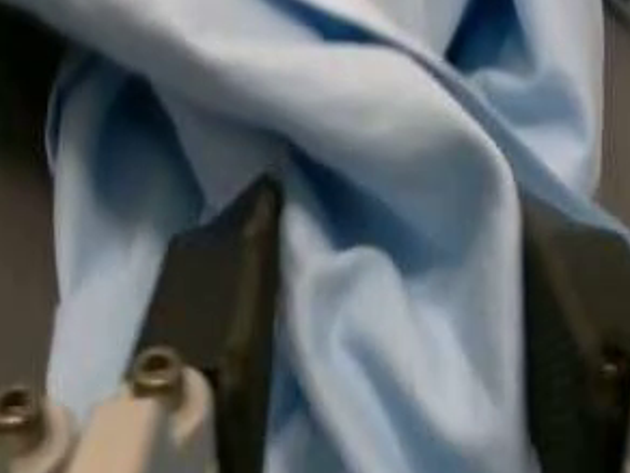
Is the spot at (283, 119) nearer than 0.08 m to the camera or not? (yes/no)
no
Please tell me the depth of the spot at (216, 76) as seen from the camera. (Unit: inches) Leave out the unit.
5.3
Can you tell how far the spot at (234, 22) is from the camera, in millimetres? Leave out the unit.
135
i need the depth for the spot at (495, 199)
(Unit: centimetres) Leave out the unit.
12.9
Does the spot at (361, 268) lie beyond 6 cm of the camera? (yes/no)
yes
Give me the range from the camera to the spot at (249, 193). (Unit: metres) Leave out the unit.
0.135
